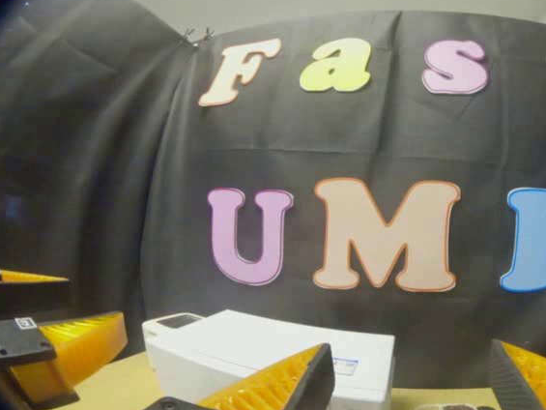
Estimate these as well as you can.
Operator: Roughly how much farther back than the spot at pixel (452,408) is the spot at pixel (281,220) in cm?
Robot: 36.6cm.
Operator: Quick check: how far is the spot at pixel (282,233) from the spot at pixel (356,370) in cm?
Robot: 48.9cm.
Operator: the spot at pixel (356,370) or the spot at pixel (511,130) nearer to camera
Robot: The spot at pixel (356,370).
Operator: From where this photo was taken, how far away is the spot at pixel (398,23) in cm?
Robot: 84.7cm.
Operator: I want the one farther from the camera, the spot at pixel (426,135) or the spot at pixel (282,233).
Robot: The spot at pixel (282,233).
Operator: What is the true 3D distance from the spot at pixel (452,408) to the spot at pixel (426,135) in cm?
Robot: 81.9cm.
